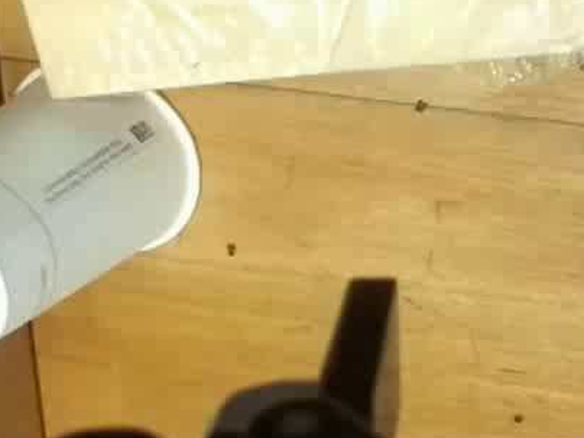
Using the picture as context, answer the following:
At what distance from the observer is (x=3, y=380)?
52.1cm

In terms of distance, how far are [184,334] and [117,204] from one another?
103mm

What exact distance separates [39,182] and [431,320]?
16.5cm

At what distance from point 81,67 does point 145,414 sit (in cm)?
19.5

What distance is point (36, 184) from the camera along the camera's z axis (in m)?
0.391

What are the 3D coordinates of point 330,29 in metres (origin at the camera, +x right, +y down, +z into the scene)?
(0.014, -0.067, 0.377)

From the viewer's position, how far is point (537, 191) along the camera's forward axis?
0.401 m

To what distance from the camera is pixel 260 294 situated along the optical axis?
1.558 feet

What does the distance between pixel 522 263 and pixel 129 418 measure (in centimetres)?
22.2

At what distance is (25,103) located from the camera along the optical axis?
1.401ft

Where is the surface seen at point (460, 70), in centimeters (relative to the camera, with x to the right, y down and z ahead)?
(6.3, -5.6, 39.1)

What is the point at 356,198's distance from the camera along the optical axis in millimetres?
434

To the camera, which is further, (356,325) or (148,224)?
(148,224)

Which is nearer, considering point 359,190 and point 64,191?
point 64,191

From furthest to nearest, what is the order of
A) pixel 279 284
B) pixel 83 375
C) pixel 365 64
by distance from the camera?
1. pixel 83 375
2. pixel 279 284
3. pixel 365 64

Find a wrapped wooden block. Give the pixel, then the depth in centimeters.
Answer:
[334, 0], 37.2 centimeters

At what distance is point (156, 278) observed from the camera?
493 millimetres

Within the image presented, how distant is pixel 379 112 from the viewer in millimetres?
413
